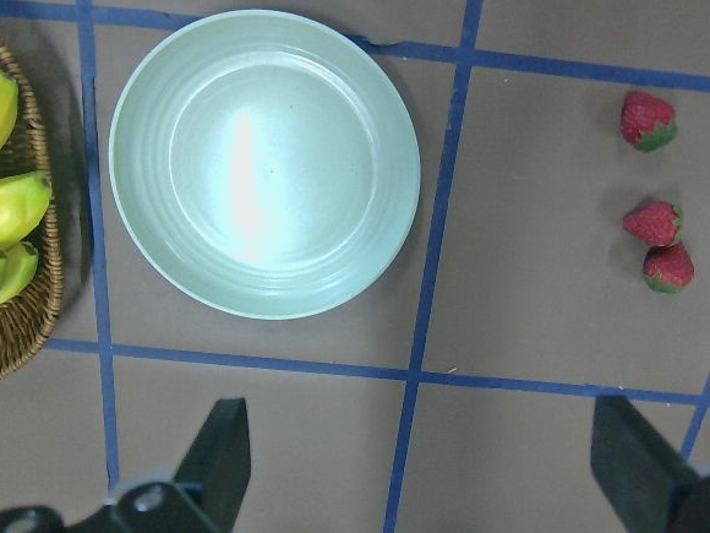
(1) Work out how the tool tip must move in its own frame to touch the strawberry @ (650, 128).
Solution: 15.4 centimetres to the right; 8.4 centimetres up; 22.4 centimetres forward
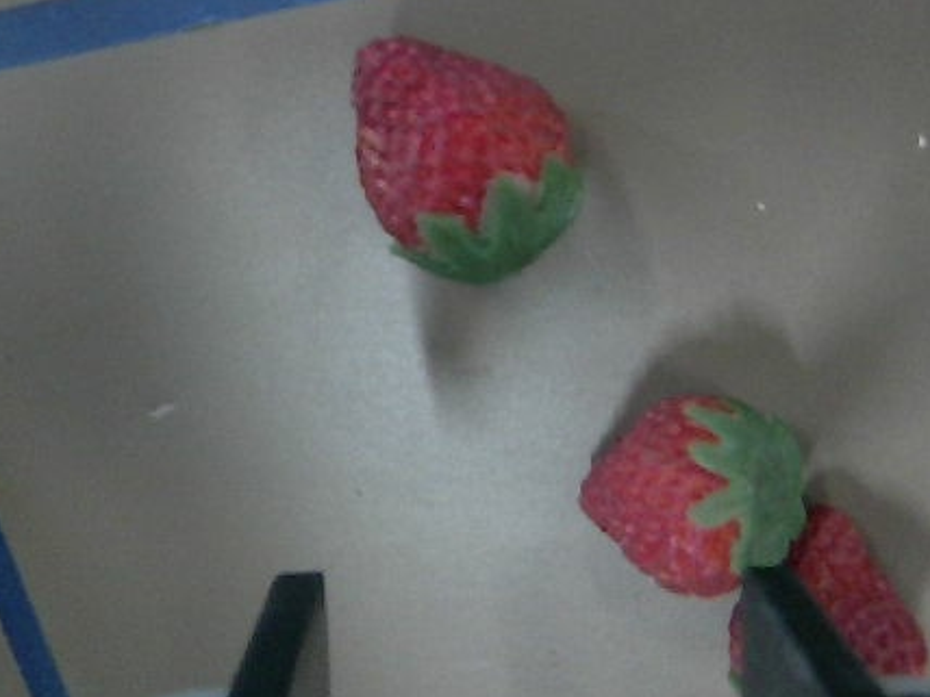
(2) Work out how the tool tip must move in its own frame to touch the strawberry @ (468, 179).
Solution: 1.0 centimetres to the left; 7.0 centimetres up; 0.9 centimetres back
